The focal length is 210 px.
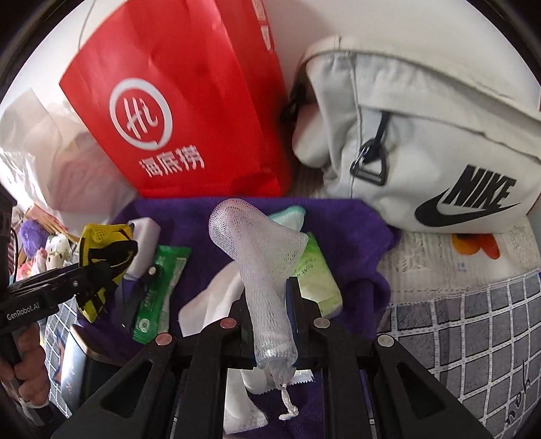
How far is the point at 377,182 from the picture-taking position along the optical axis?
157 millimetres

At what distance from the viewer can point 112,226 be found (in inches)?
6.40

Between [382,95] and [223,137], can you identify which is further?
[223,137]

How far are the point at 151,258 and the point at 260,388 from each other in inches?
7.84

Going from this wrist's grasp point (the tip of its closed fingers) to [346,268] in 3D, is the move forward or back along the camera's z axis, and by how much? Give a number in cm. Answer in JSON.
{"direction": "forward", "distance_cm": 2.6}

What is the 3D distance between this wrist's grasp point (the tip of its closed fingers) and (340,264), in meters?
0.061

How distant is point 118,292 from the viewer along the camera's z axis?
0.197 metres

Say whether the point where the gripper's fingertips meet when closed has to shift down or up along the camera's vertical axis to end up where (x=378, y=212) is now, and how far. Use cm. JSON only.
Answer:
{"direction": "up", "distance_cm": 5.2}

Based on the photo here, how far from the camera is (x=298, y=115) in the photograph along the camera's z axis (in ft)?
0.659

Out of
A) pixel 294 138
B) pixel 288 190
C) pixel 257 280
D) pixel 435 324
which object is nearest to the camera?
pixel 257 280

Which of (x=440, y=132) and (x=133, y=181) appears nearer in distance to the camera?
(x=440, y=132)

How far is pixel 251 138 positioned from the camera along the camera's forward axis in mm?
165

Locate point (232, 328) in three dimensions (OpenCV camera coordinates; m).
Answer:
(-0.017, 0.039, 0.075)

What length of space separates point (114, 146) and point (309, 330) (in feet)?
0.911

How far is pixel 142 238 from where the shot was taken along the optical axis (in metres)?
0.226

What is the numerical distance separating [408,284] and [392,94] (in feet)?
0.531

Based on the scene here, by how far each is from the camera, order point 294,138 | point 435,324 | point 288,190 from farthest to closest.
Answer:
point 288,190 > point 294,138 > point 435,324

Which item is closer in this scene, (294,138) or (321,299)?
(321,299)

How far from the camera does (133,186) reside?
0.925 ft

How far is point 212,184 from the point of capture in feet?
0.710

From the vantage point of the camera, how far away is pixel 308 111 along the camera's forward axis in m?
0.185

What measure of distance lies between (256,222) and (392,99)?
0.132 meters

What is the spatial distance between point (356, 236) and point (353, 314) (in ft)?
0.210

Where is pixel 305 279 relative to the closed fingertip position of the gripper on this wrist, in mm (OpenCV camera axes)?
(22, 2, 25)

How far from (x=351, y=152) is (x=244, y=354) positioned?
167mm

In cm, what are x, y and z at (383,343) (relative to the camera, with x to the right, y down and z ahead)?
(4.1, 4.3, 6.1)

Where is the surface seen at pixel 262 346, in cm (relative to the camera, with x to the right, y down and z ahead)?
(-0.5, 4.3, 6.9)
